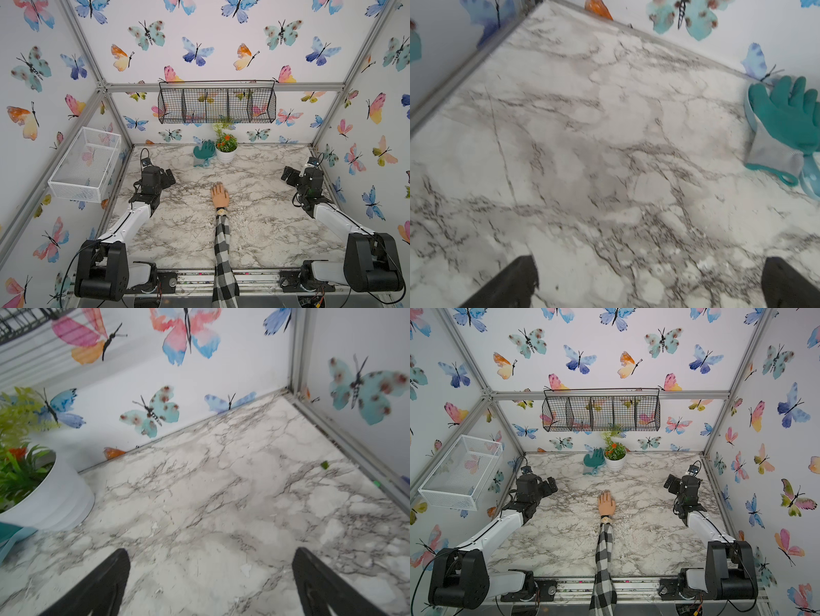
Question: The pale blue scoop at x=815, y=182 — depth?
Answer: The pale blue scoop at x=815, y=182 sits about 0.294 m away.

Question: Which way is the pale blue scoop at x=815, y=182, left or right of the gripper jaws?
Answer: Right, that's it.

